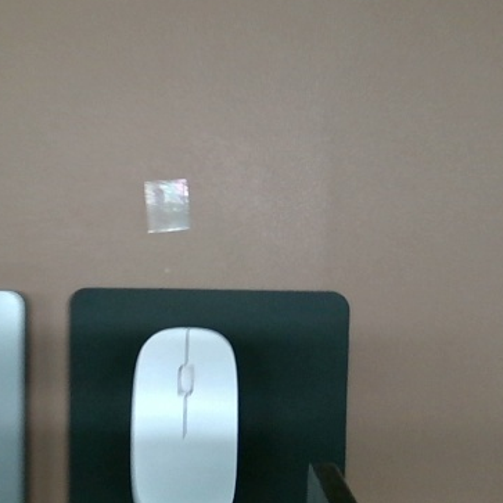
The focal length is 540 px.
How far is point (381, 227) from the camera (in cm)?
31.0
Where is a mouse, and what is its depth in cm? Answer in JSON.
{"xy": [184, 395], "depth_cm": 29.8}
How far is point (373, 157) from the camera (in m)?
0.310
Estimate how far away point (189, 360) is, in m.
0.305
